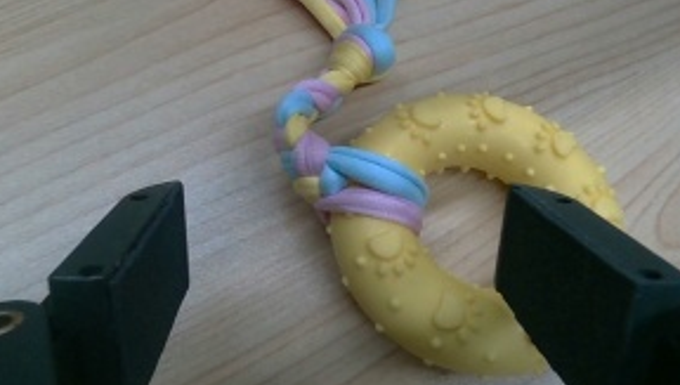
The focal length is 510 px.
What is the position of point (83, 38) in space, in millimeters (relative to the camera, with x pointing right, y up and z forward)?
(-75, 45, 143)

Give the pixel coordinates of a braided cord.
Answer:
(327, 107)

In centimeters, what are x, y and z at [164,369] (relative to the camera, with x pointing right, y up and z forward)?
(-4.0, -4.0, 11.2)

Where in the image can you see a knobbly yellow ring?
[454, 249]

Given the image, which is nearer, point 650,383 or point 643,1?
point 650,383

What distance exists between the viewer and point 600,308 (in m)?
0.07

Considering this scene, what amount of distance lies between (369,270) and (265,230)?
1.22 inches

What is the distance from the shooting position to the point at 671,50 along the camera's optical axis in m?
0.17

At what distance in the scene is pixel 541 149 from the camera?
0.413 feet

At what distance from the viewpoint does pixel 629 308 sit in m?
0.07

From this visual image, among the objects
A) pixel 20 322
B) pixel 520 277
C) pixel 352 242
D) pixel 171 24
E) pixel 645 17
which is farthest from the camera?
pixel 645 17

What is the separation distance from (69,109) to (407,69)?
9.7cm

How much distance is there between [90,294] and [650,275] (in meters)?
0.07

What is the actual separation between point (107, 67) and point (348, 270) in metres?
0.09

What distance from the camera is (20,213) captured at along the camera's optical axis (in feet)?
0.40

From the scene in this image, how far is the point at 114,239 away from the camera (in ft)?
0.24

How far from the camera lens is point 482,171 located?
13.9cm

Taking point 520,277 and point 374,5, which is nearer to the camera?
point 520,277

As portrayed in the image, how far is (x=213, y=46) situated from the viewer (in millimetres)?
148
